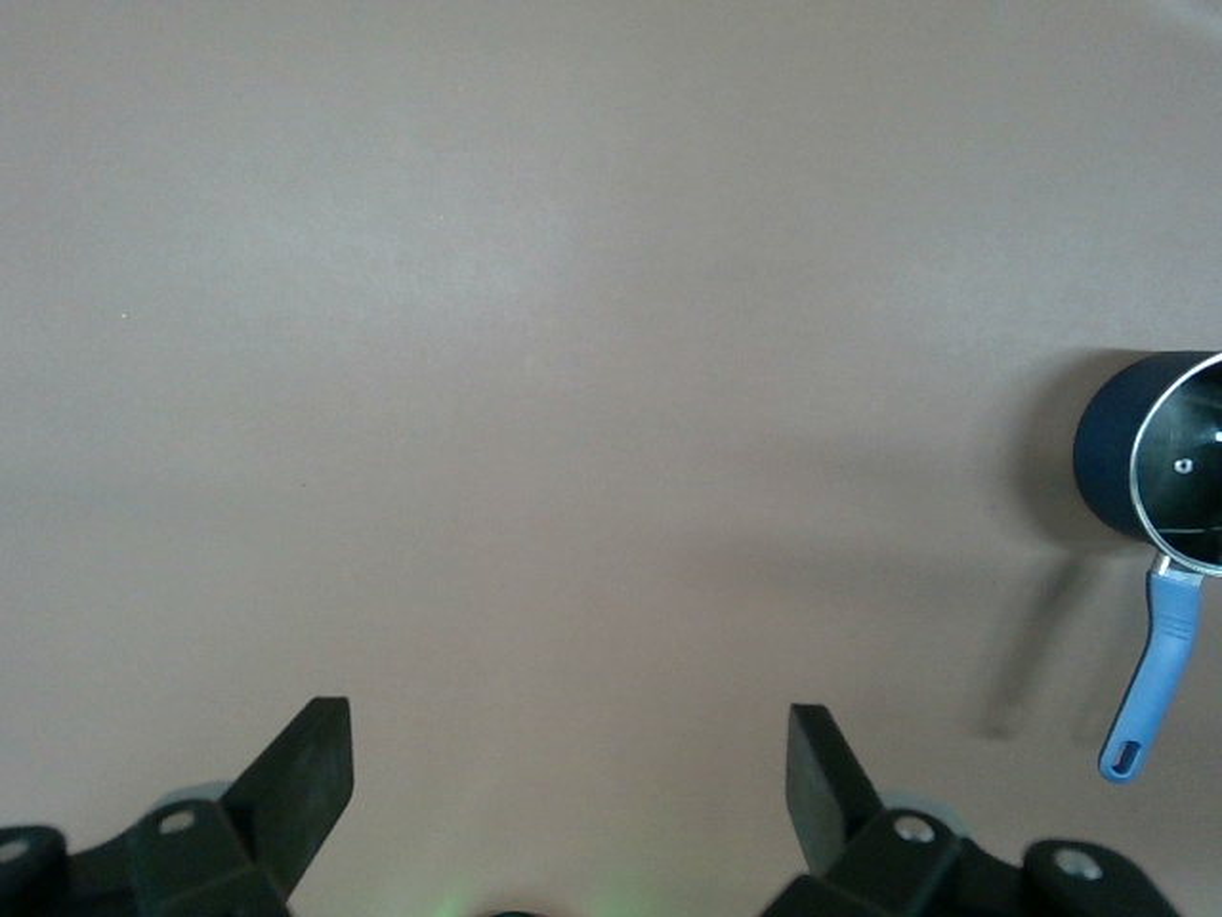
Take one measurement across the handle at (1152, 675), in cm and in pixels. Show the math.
Real size ≈ 17.1 cm
Endpoints: (1124, 783), (1181, 568)
Size in the image = sqrt((1181 - 1124)^2 + (783 - 568)^2) = 222 px
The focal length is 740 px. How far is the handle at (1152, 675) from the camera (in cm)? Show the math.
Distance = focal length * real size / size in the image = 740 * 17.1 / 222 = 57.0 cm
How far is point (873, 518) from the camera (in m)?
0.632
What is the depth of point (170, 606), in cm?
66.5
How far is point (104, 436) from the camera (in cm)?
64.2
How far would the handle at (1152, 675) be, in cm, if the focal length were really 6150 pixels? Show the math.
Distance = focal length * real size / size in the image = 6150 * 17.1 / 222 = 473.7 cm
